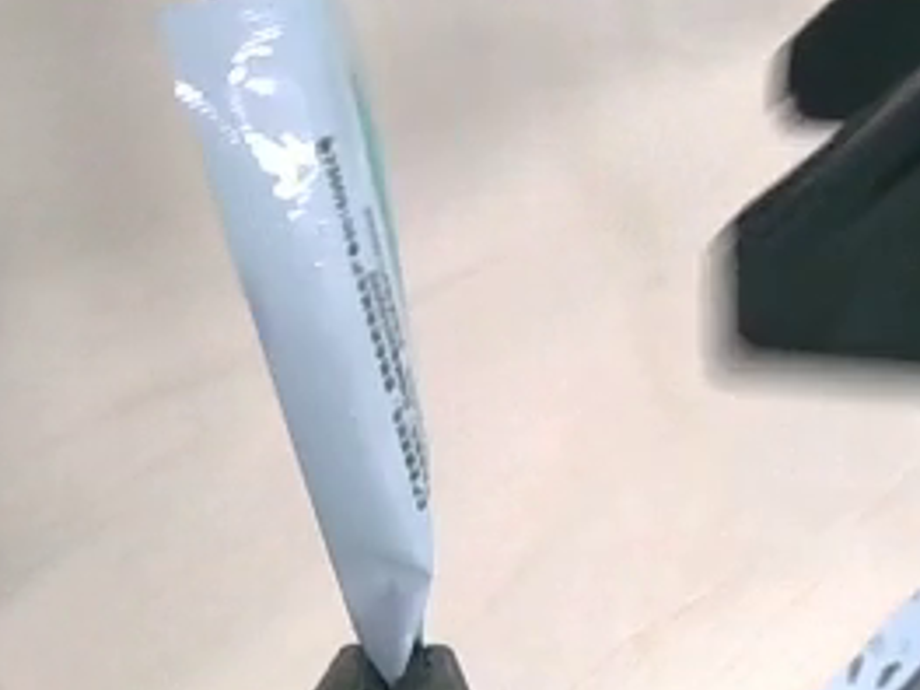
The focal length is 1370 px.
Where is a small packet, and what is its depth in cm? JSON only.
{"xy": [257, 47], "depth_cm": 10.6}
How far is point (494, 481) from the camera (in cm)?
30.7
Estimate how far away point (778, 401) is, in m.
0.376
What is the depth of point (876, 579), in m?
0.440
